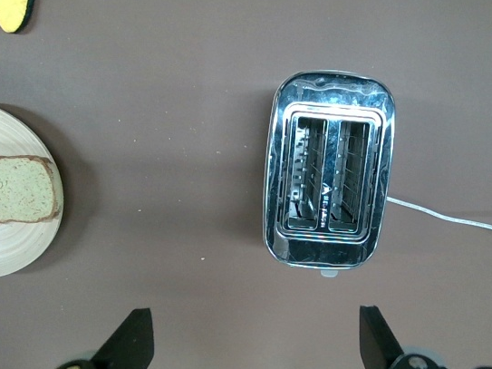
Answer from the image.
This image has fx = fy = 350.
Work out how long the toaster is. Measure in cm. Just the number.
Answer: 25.2
